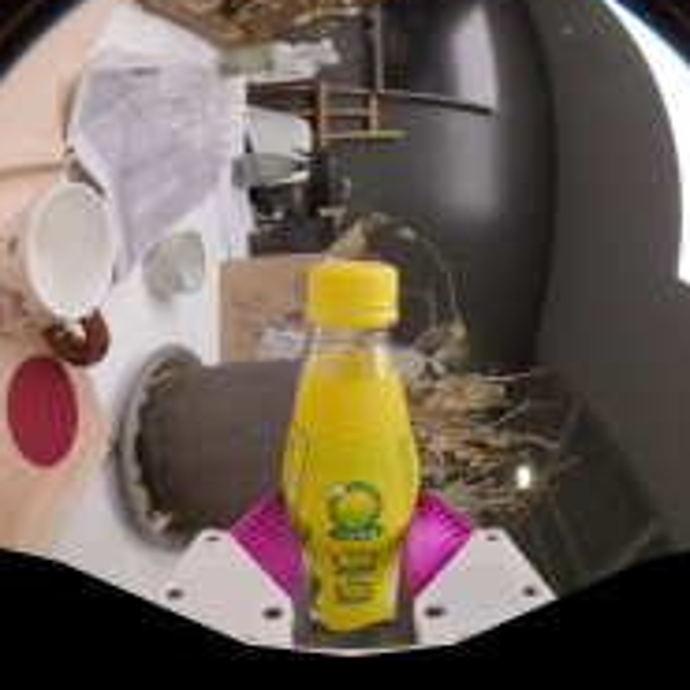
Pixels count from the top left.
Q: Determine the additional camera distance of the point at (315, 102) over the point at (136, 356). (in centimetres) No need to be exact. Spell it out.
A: One hundred forty-six centimetres
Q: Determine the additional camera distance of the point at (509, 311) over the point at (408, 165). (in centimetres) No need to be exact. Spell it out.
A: Fifty-two centimetres
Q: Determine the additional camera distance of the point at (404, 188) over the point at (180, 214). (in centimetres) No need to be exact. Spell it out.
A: One hundred seventy-one centimetres
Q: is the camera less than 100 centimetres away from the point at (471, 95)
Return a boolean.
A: False
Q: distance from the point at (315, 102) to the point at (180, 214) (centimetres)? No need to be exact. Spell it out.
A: Two hundred six centimetres
